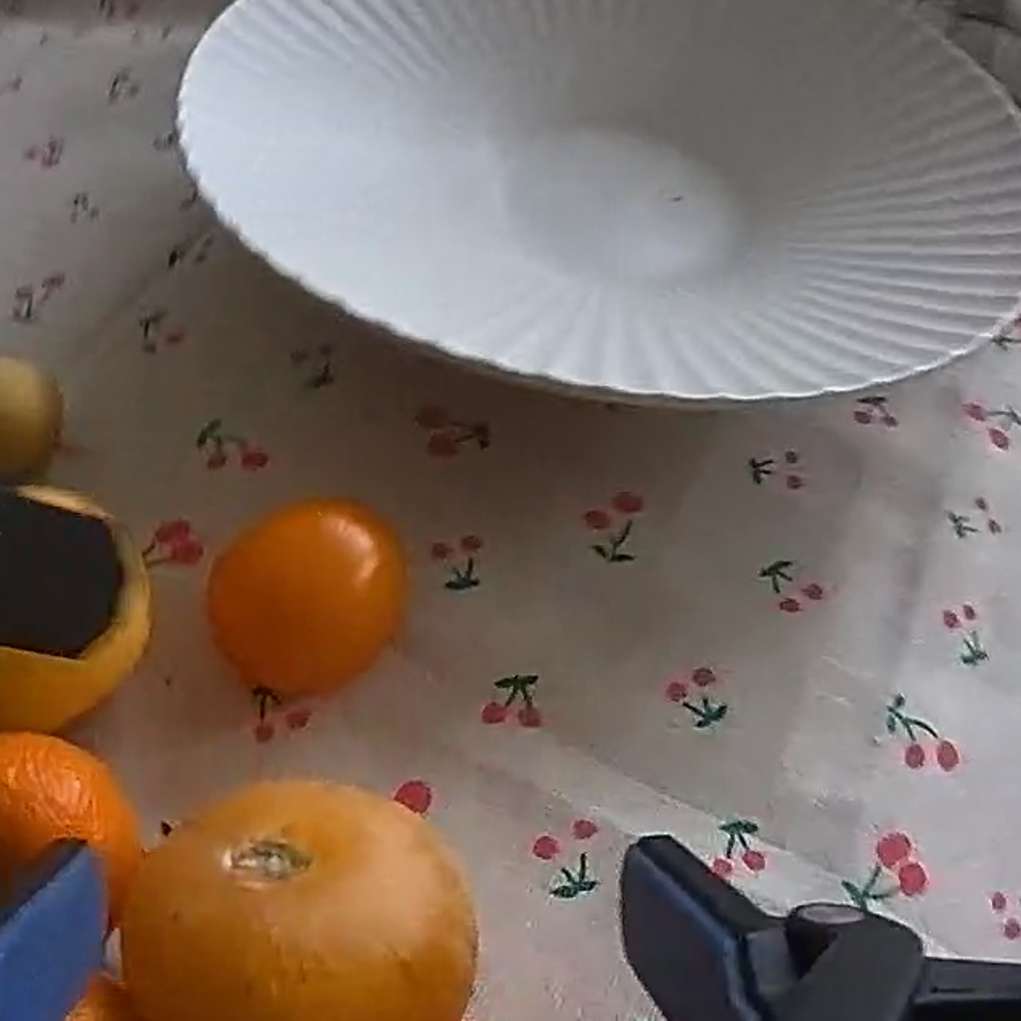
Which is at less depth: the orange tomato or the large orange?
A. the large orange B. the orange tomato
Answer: A
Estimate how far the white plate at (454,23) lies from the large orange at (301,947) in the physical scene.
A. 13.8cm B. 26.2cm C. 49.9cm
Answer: B
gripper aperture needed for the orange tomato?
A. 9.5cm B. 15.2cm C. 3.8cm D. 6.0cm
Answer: C
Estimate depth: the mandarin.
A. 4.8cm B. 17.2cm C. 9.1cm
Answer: B
